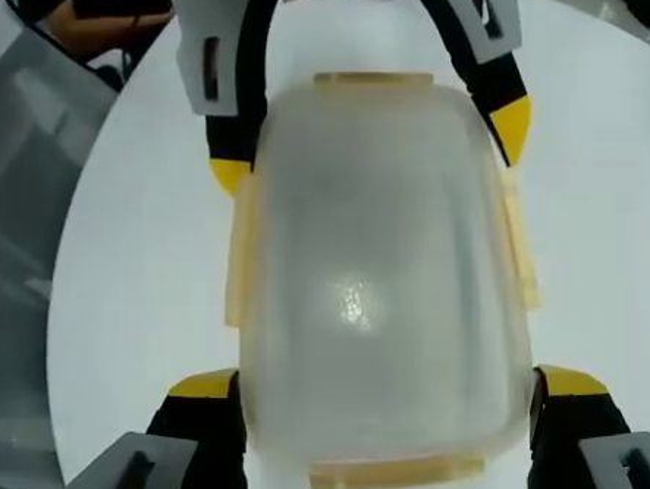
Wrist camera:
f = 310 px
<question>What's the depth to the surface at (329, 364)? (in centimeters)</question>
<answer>14.0</answer>
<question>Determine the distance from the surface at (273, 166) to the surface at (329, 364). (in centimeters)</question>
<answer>10.4</answer>
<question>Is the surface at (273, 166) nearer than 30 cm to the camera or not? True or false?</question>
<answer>True.</answer>
